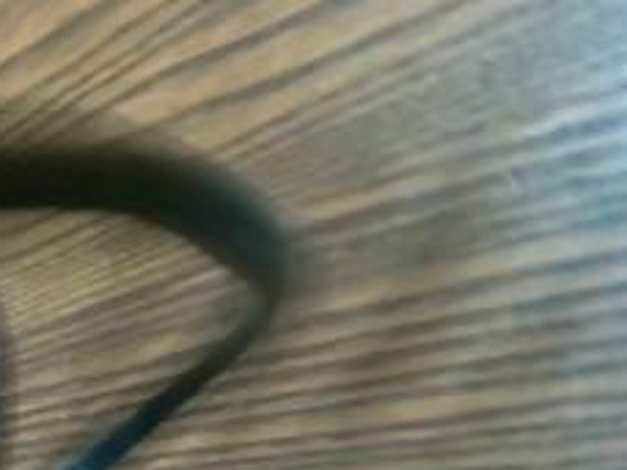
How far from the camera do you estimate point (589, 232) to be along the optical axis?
14.2cm

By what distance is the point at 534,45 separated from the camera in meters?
0.15

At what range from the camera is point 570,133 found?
0.470 ft

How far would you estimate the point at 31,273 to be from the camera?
0.21m

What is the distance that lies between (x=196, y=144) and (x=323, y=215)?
0.03 meters

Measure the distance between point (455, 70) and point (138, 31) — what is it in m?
0.07

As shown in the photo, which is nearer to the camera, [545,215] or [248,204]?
[545,215]

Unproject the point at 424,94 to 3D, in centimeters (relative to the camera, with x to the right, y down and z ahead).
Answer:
(1.8, -2.3, 15.6)

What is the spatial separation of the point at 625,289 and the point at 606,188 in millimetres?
15

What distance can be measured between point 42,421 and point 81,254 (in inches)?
1.74

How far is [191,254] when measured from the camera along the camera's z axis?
183mm

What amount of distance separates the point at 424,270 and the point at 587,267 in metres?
0.03

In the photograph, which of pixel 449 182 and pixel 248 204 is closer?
pixel 449 182

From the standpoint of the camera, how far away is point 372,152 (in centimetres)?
16.1

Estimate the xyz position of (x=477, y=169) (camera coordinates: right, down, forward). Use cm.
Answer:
(2.5, -1.0, 15.1)

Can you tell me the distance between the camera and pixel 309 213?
16.8cm

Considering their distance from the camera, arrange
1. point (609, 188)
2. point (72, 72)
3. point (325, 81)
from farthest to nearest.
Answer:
point (72, 72) → point (325, 81) → point (609, 188)

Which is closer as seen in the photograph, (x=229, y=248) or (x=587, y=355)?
(x=587, y=355)

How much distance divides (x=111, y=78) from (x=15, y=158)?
0.04 metres

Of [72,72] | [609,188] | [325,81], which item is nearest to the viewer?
[609,188]

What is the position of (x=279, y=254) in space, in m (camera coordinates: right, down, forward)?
(-0.007, 0.004, 0.172)

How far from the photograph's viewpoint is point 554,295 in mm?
145

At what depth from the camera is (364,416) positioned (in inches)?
6.41
